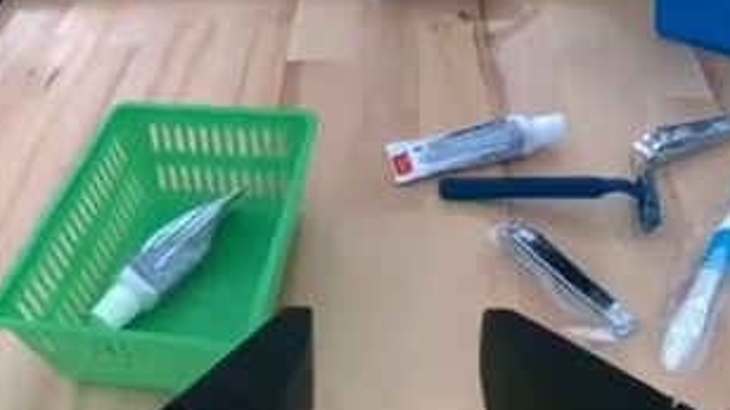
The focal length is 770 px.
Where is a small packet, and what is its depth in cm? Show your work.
Position in the image: (605, 323)
Edge pixels: (493, 227), (616, 337)
Span in the image = √((616 − 493)² + (337 − 227)²) = 165 px
Real span ≈ 8.2 cm
Depth = focal length × real span / span in the image = 770 × 8.2 / 165 = 38.3 cm
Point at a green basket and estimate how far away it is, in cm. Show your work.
Position in the image: (174, 152)
Edge pixels: (83, 379), (256, 109)
Span in the image = √((256 − 83)² + (379 − 109)²) = 321 px
Real span ≈ 15.8 cm
Depth = focal length × real span / span in the image = 770 × 15.8 / 321 = 37.9 cm
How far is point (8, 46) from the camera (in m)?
0.576
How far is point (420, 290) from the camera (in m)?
0.378
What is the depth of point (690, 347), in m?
0.341
